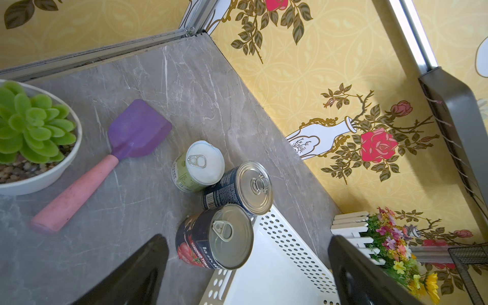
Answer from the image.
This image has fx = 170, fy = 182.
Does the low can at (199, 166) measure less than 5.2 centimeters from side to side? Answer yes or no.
no
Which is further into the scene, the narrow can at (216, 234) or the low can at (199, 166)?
the low can
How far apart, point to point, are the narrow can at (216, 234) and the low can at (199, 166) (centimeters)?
11.0 centimeters
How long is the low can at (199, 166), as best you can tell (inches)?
3.8 inches
